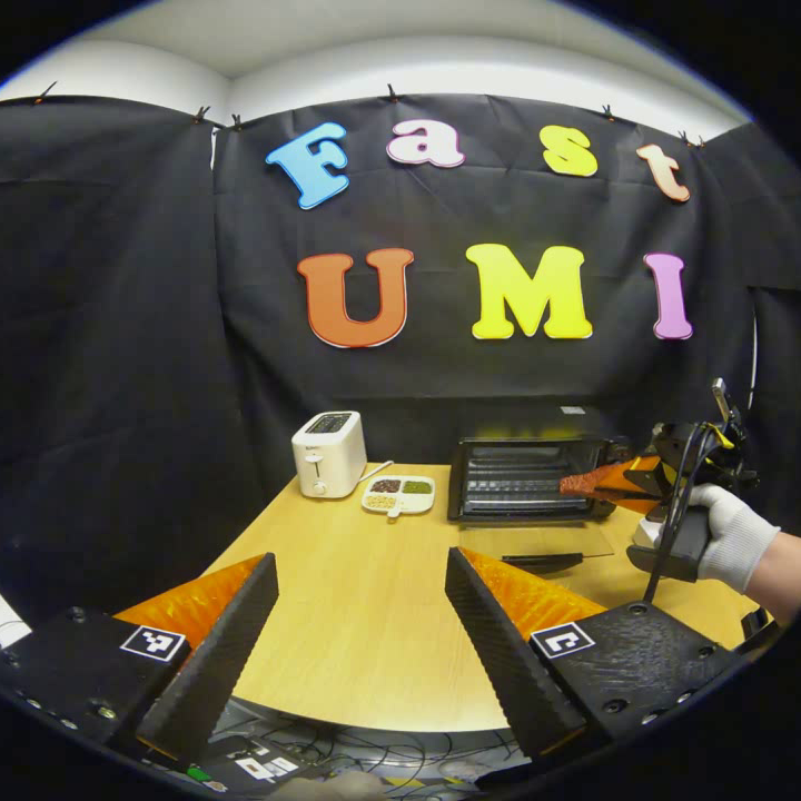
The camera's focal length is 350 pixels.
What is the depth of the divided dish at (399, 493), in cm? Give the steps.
Actual span ≈ 14.8 cm
Edge pixels: (363, 496), (434, 496)
Span in the image = 434 − 363 = 71 px
Distance = focal length × actual span ÷ span in the image = 350 × 14.8 ÷ 71 = 73.0 cm
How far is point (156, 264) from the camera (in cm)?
68.3
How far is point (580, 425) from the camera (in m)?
0.56
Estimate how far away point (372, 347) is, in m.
0.91
